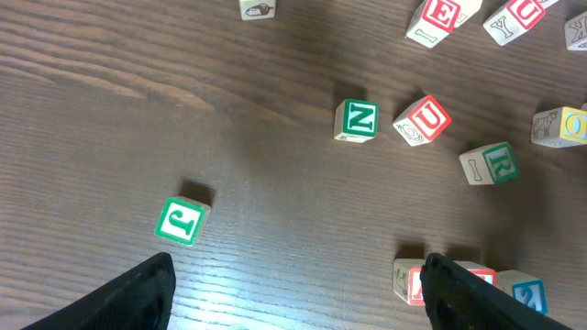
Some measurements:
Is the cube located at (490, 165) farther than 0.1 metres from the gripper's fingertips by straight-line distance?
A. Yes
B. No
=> A
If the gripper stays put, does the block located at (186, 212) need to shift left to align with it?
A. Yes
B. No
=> B
